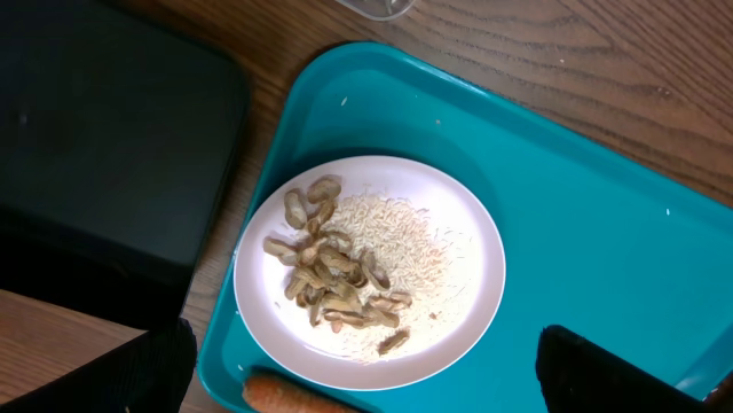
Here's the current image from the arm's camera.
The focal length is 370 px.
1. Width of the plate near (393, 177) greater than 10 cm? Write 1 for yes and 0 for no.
1
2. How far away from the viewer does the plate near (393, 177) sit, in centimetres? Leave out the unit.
24.5
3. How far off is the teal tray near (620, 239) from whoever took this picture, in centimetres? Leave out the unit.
27.5
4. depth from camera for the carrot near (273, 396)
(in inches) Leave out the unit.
11.5
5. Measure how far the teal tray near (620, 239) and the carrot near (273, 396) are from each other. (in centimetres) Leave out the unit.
29.2
